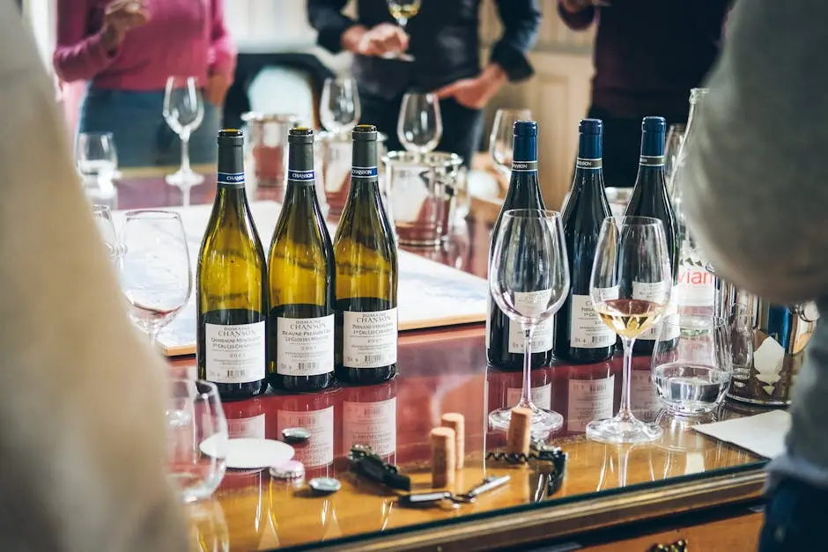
How long is the green wine bottle @ (232, 285) physically? In feet, please. Reply in plain English.
Answer:
About 0.9 feet, I think.
Can you estimate how long the wine glass @ (629, 306) is? In feet, please. Reply in plain English.
Answer:
It's about 0.8 feet long.
Depth of the round white coaster from the viewer? In feet, please. Reply in plain English.
Answer:
Somewhere near 5.5 feet.
depth from camera for the white napkin
In feet, please. Reply in plain English.
Answer:
The white napkin sits about 5.8 feet away.
For the log: distance between the green wine bottle @ (232, 285) and the wine glass @ (629, 306)? In feet, please. Reply in plain English.
Answer:
I'd say 1.4 feet.
What's the overall length of the round white coaster? In feet, please. Reply in plain English.
Answer:
around 0.3 feet
